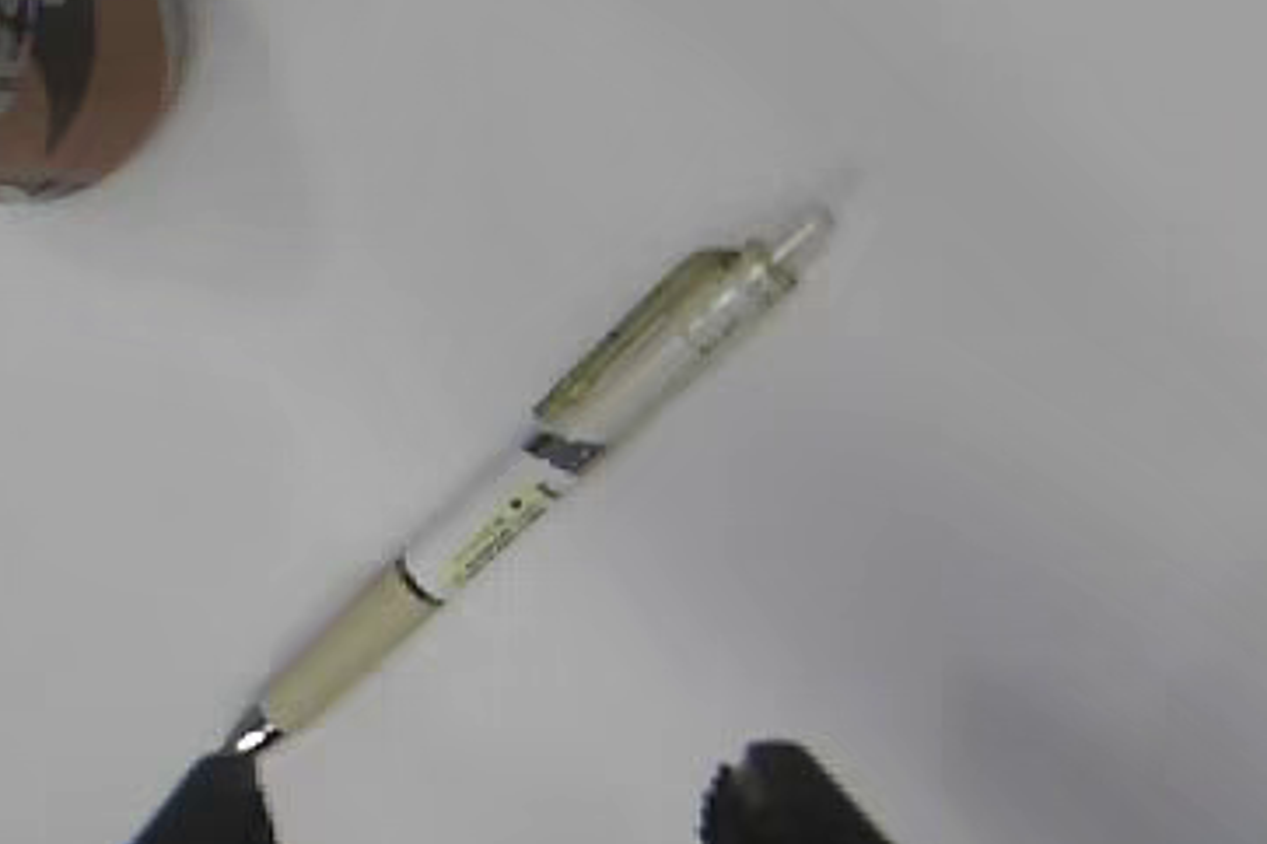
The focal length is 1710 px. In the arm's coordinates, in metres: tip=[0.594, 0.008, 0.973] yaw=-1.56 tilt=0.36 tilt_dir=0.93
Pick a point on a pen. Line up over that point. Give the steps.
Pen: pixel (715, 295)
Going straight down, the gripper lands at: (769, 372)
Offset right in the image ≈ -0.008 m
Offset up in the image ≈ 0.014 m
Image right, in the arm's axes = (cos(yaw), sin(yaw)) = (cos(-1.56), sin(-1.56)) = (0.011, -1.000)
Image up, in the arm's axes = (-sin(yaw), cos(yaw)) = (1.000, 0.011)
Move = offset right · image right + offset up · image up = -0.008 · (0.011, -1.000) + 0.014 · (1.000, 0.011) = (0.014, 0.008) m
Target = tip + move = (0.594, 0.008) + (0.014, 0.008) = (0.608, 0.016) m
Length of the move = √(0.014² + 0.008²) = 0.016 m
Lined up to begin with (within 0.02 m)? 0.016 < 0.02, so yes
